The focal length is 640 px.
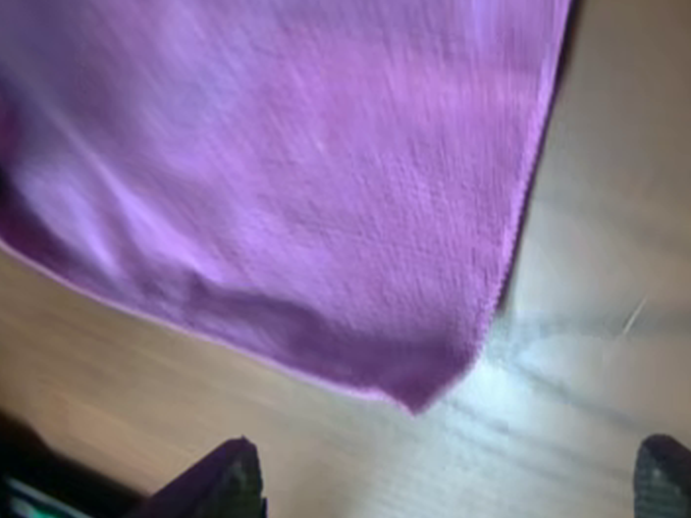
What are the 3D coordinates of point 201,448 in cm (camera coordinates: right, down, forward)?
(-6.6, 8.9, 31.4)

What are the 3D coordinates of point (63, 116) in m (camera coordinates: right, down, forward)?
(-0.110, -0.057, 0.270)

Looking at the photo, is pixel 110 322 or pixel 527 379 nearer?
pixel 527 379

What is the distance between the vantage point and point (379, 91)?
0.666ft

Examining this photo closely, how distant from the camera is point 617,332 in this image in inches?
7.61

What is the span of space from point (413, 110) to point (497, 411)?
0.363ft

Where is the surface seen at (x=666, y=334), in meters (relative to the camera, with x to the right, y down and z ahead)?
(0.100, 0.024, 0.186)

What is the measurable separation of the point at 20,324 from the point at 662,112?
0.314 m

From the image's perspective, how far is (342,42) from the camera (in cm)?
20.3

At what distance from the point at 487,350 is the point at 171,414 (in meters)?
0.167

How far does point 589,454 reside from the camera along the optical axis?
214 millimetres

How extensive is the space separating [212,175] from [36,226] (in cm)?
9.9

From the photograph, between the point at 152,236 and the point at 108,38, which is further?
the point at 152,236

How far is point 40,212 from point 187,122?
0.092 m

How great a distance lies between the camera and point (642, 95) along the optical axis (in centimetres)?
16.5

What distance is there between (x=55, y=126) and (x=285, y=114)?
10.7 cm

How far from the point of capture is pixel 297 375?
0.266 m

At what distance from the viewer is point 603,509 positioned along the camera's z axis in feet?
0.720

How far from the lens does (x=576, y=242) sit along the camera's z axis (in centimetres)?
18.9

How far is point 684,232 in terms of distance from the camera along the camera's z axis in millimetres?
172

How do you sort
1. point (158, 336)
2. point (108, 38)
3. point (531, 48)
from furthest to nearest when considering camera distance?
point (158, 336) > point (108, 38) > point (531, 48)

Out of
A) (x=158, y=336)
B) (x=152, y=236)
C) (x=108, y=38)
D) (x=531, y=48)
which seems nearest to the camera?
(x=531, y=48)

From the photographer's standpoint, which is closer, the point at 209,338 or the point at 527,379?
the point at 527,379
